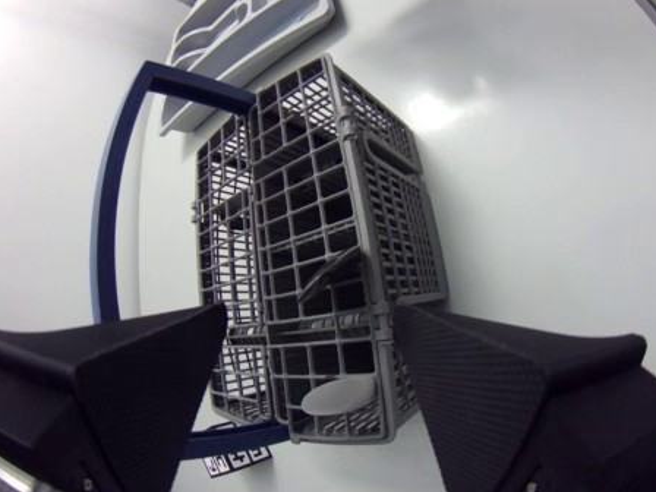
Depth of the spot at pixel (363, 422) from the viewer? It's about 143 mm away.
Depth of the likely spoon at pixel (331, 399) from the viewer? It's about 123 mm away.
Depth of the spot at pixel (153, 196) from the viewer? It's about 603 mm away.
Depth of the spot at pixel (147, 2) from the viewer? It's about 794 mm away.
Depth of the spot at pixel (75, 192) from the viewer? It's about 550 mm away.
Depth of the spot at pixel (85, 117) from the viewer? It's about 591 mm away.
